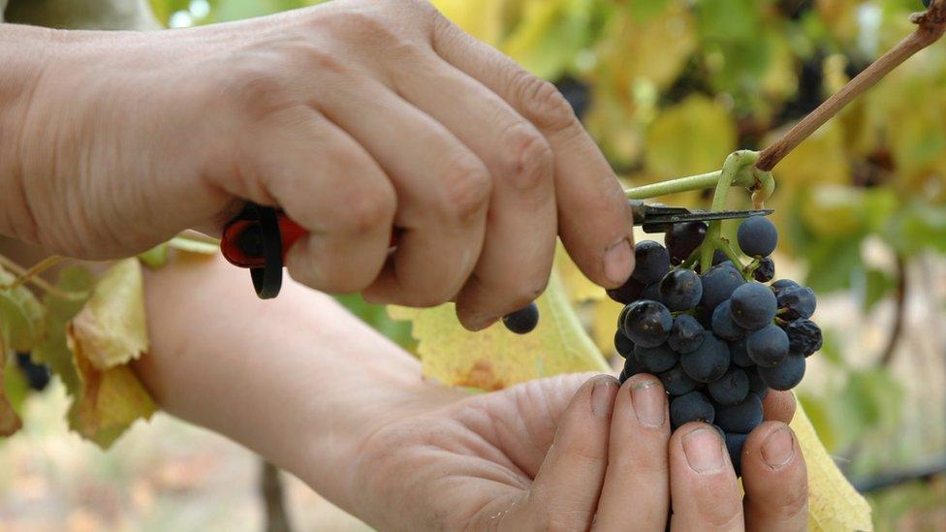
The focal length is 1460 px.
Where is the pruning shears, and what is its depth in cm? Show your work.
Pixel: (278, 234)
Edges: (220, 246), (771, 211)
Size in the image = √((771 - 220)² + (246 - 211)²) = 552 px
Real size ≈ 18.0 cm
Depth = focal length · real size / size in the image = 1460 · 18.0 / 552 = 47.6 cm
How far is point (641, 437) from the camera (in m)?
0.485
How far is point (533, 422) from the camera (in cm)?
61.2
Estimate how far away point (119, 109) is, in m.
0.454
